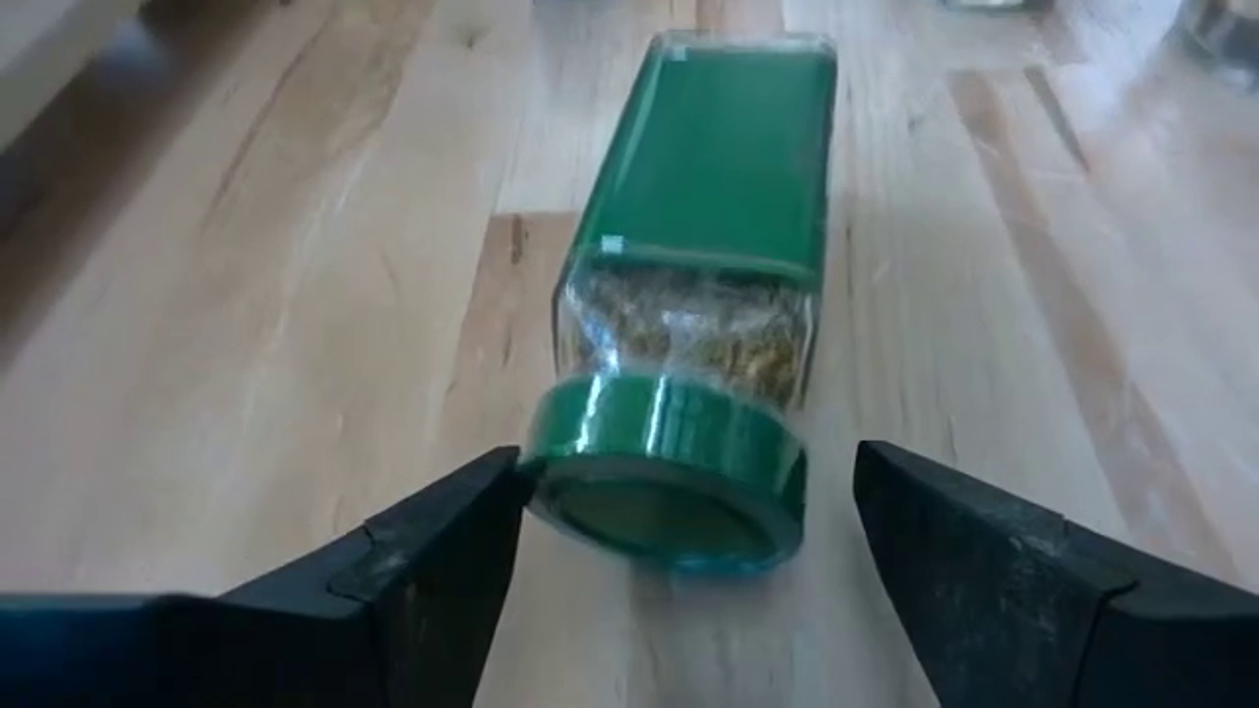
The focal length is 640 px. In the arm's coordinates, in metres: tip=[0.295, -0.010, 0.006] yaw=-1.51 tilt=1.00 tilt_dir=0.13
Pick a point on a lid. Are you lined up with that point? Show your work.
Lid: pixel (659, 463)
Where the gripper would land if lowered straight down: (693, 469)
Offset right in the image ≈ -0.004 m
Offset up in the image ≈ -0.012 m
Image right, in the arm's axes = (cos(yaw), sin(yaw)) = (cos(-1.51), sin(-1.51)) = (0.061, -0.998)
Image up, in the arm's axes = (-sin(yaw), cos(yaw)) = (0.998, 0.061)
Move = offset right × image right + offset up × image up = -0.004 × (0.061, -0.998) + (-0.012) × (0.998, 0.061) = (-0.012, 0.003) m
Goal = tip + move = (0.295, -0.010) + (-0.012, 0.003) = (0.283, -0.007) m
Distance to move = √((-0.012)² + 0.003²) = 0.012 m
Lined up (within 0.02 m)? 0.012 < 0.02, so yes
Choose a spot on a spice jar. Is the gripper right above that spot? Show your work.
Spice jar: pixel (689, 258)
Where the gripper would land if lowered straight down: (693, 469)
Offset right in the image ≈ 0.002 m
Offset up in the image ≈ 0.022 m
Image right, in the arm's axes = (cos(yaw), sin(yaw)) = (cos(-1.51), sin(-1.51)) = (0.061, -0.998)
Image up, in the arm's axes = (-sin(yaw), cos(yaw)) = (0.998, 0.061)
Move = offset right × image right + offset up × image up = 0.002 × (0.061, -0.998) + 0.022 × (0.998, 0.061) = (0.022, -0.001) m
Goal = tip + move = (0.295, -0.010) + (0.022, -0.001) = (0.317, -0.011) m
Distance to move = √(0.022² + (-0.001)²) = 0.022 m
Lined up (within 0.02 m)? 0.022 ≥ 0.02, so no
